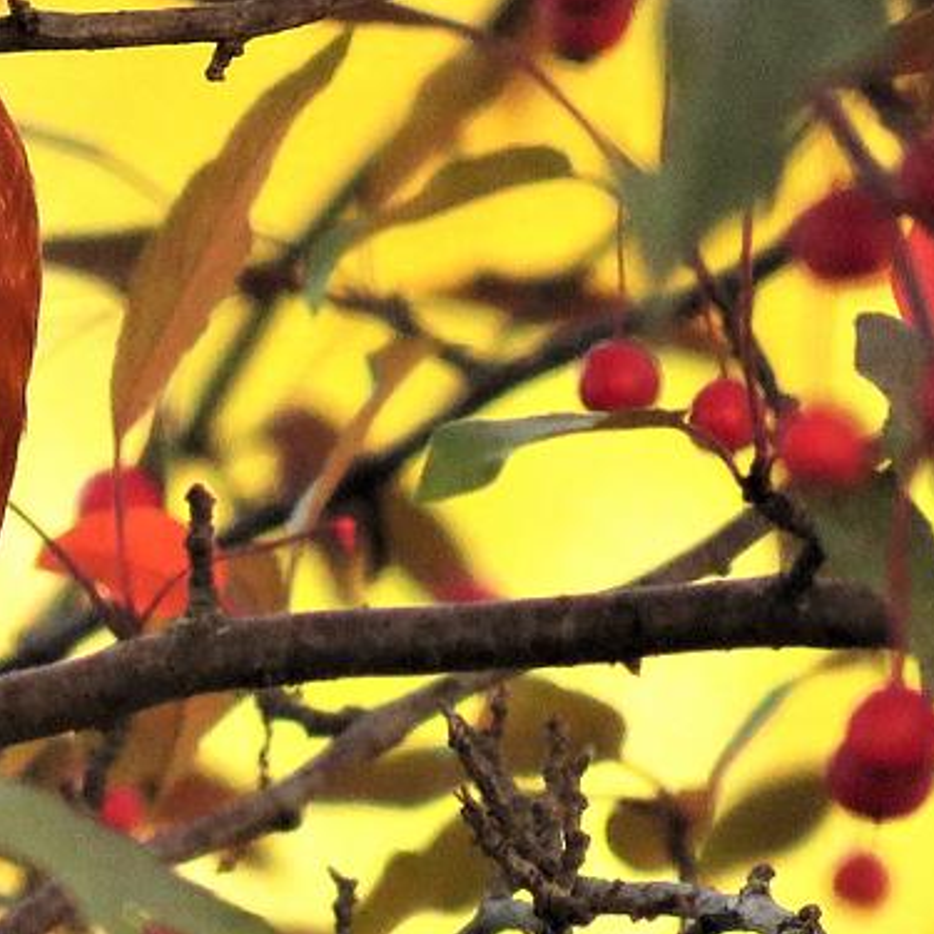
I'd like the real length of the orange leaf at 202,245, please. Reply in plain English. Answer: Tip to tip, the orange leaf at 202,245 measures about 60 mm.
